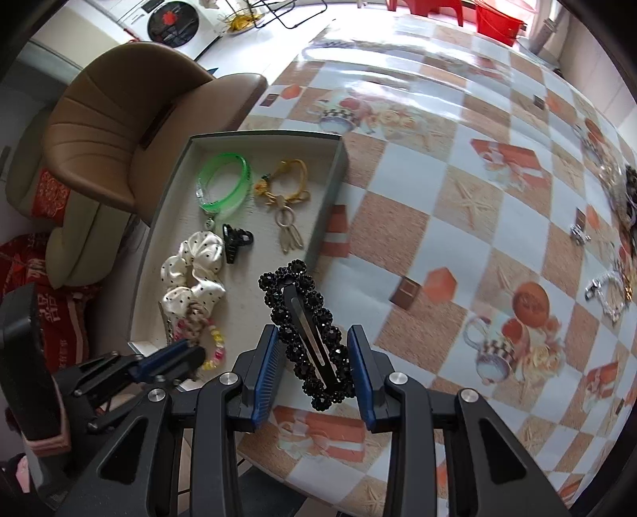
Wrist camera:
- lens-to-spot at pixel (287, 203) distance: 23.9 centimetres
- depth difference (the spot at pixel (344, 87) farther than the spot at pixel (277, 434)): 3.4 centimetres
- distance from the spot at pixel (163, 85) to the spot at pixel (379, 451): 99.7 centimetres
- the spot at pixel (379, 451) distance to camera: 18.5 centimetres
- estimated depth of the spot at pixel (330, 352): 11.8 centimetres
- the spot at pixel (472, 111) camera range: 19.7 centimetres
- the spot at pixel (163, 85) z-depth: 50.2 centimetres
